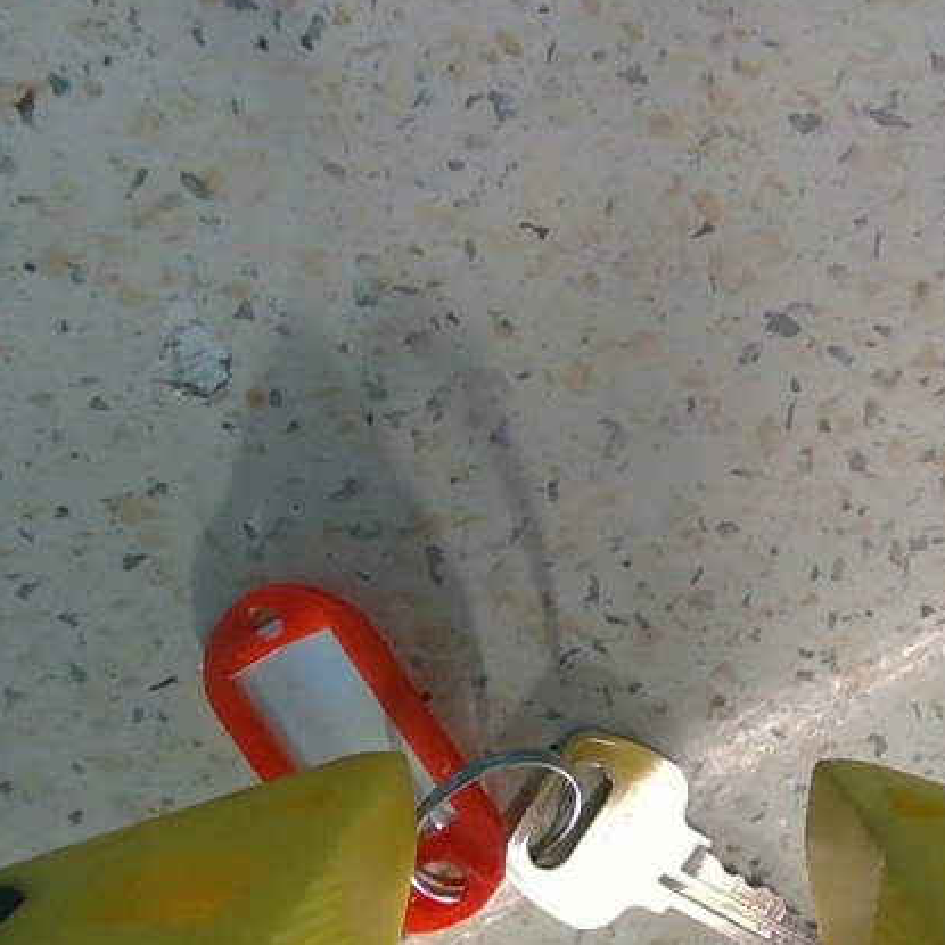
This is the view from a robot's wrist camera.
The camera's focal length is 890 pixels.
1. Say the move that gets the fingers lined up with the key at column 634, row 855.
Right by 0.1 inches and down by 1.0 inches.
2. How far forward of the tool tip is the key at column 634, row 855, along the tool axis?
0.6 inches.
